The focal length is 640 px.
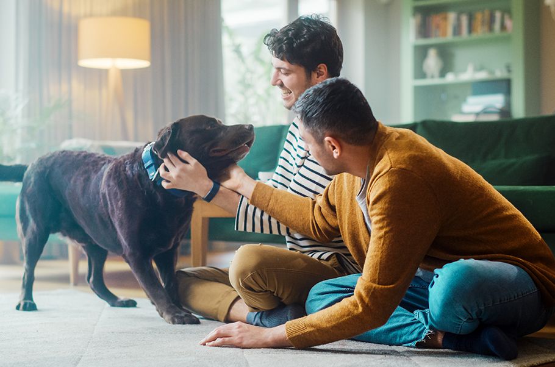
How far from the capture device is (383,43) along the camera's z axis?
598 cm

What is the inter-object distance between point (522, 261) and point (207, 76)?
4160 mm

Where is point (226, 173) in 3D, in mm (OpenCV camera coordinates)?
(-142, -28, 1777)

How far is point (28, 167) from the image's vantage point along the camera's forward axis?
84.7 inches

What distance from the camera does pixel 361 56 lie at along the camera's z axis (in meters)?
5.79

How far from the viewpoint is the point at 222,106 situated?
535cm

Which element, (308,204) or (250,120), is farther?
(250,120)

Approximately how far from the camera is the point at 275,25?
5797 mm

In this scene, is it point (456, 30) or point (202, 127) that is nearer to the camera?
point (202, 127)

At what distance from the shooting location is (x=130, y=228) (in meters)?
1.86

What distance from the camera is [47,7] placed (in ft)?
14.2

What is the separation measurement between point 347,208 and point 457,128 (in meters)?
1.73

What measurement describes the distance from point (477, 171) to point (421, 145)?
1.69 m

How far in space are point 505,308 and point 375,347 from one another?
34 centimetres

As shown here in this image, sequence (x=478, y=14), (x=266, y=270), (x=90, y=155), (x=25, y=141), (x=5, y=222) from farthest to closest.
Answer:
(x=478, y=14) → (x=25, y=141) → (x=5, y=222) → (x=90, y=155) → (x=266, y=270)

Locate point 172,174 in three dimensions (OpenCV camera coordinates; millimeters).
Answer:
(-286, -24, 1741)

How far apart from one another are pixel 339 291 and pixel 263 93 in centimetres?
425

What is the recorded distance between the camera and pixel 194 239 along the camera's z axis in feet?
8.82

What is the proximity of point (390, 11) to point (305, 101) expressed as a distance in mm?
4935

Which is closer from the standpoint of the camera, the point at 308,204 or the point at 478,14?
the point at 308,204

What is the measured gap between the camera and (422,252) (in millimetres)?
1286

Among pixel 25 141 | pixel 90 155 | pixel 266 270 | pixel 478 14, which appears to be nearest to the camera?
pixel 266 270

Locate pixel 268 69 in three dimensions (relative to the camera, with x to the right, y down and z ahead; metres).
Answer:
(-0.08, -1.02, 5.70)
